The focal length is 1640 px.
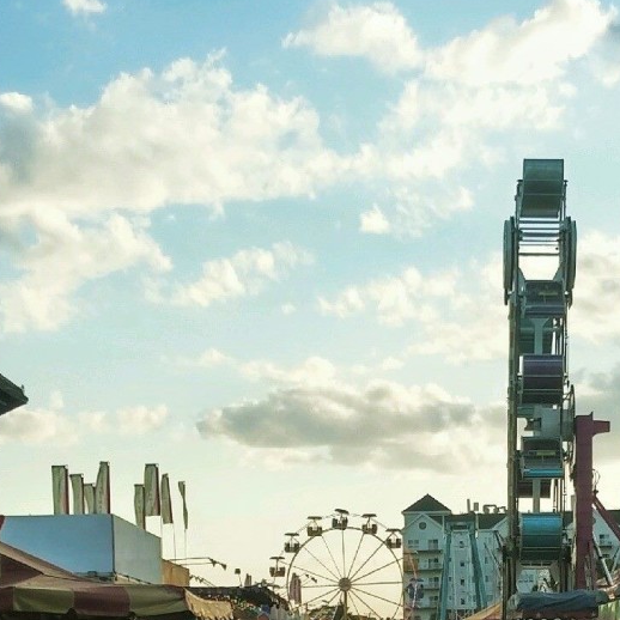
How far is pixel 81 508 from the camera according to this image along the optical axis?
51.9 meters

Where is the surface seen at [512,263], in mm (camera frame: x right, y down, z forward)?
(6623, -1508, 53340)

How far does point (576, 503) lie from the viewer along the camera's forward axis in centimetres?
5260

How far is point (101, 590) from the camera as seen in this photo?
17.0 meters

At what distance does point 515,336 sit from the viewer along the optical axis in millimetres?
52616

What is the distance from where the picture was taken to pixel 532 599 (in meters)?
30.8

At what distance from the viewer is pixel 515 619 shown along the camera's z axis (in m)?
32.4

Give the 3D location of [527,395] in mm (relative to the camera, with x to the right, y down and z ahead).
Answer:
(6965, 2742, 52233)

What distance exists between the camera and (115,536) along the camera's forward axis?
3724 centimetres

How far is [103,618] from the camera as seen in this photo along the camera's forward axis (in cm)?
1807

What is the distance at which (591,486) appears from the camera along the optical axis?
52588 mm

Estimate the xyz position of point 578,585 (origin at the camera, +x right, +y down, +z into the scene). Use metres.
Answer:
(8.50, 8.74, 51.25)
